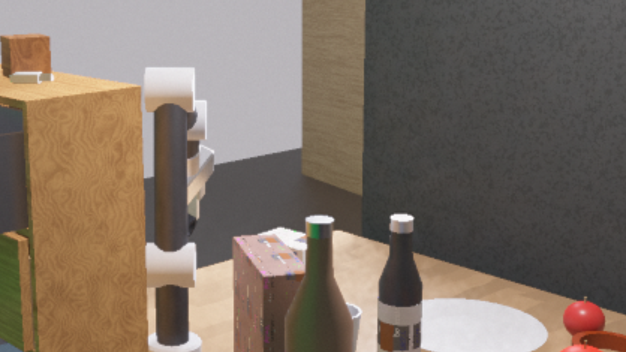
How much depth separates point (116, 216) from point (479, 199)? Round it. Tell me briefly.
My estimate is 0.8 m.

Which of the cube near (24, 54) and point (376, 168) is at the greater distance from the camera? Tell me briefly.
It's point (376, 168).

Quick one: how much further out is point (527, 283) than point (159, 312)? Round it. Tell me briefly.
It's 0.5 m farther away.

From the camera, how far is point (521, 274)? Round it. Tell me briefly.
Looks like 1.9 m.

